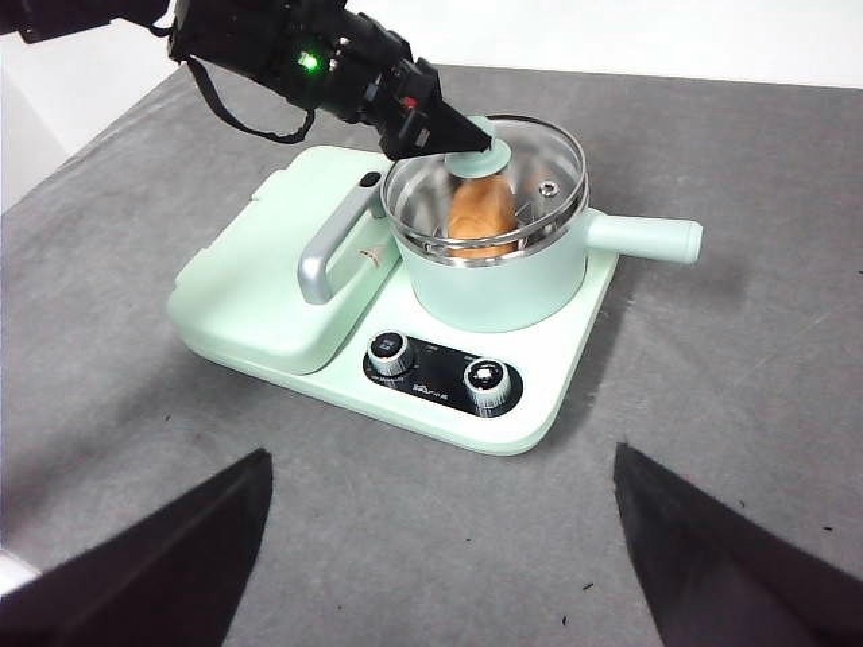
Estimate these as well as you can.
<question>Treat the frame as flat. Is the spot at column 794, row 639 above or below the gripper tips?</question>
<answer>below</answer>
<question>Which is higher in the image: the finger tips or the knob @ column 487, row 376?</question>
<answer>the knob @ column 487, row 376</answer>
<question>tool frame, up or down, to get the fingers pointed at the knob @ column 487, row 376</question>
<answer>down</answer>
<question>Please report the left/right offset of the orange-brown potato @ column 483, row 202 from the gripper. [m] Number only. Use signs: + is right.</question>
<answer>0.031</answer>
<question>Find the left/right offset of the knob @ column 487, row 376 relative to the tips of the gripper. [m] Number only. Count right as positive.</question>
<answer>0.033</answer>
